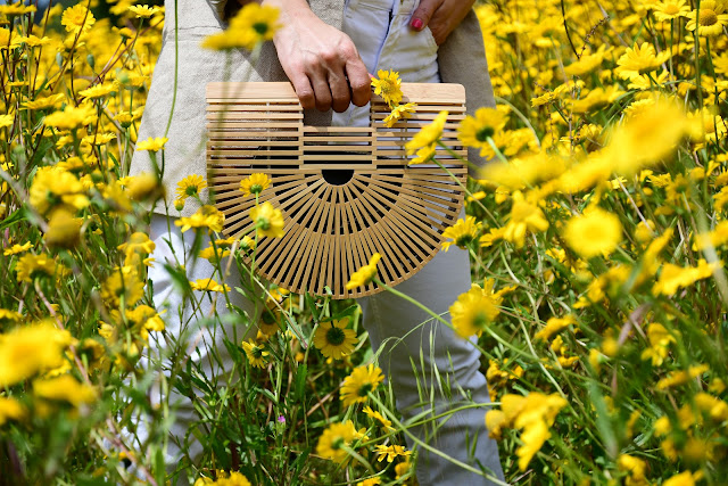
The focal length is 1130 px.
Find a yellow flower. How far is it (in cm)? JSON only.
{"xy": [529, 420], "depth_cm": 86.1}
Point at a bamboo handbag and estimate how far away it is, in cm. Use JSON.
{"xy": [336, 184], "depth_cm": 121.5}
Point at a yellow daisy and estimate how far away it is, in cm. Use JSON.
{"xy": [594, 233], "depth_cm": 86.8}
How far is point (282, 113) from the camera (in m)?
1.187
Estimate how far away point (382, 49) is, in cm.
130.9
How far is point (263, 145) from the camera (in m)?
1.174
